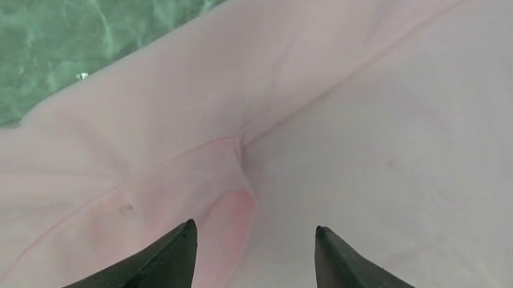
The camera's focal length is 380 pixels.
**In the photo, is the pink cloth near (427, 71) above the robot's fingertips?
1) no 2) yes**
2) yes

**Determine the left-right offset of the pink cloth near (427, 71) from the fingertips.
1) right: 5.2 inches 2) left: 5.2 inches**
1) right: 5.2 inches

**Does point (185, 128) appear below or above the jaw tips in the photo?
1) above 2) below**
1) above

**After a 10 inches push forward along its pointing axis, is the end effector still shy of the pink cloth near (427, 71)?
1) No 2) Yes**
1) No

